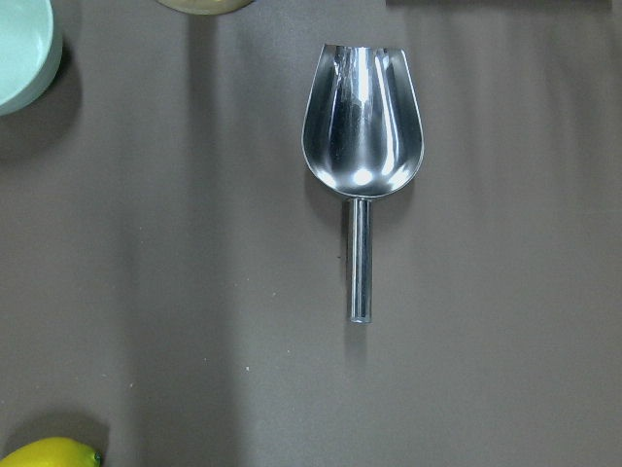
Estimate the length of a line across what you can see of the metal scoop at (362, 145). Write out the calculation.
Physical size ≈ 23.1 cm
Opposite edges: (362, 47), (362, 323)
Size in pixels = 323 - 47 = 276 px
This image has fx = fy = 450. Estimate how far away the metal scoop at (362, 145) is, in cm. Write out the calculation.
Distance from the camera = focal length · physical size / size in pixels = 450 · 23.1 / 276 = 37.7 cm
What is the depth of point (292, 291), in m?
0.38
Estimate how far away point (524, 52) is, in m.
0.40
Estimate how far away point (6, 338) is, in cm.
37.1
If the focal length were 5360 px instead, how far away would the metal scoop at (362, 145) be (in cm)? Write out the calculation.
Distance from the camera = focal length · physical size / size in pixels = 5360 · 23.1 / 276 = 448.6 cm
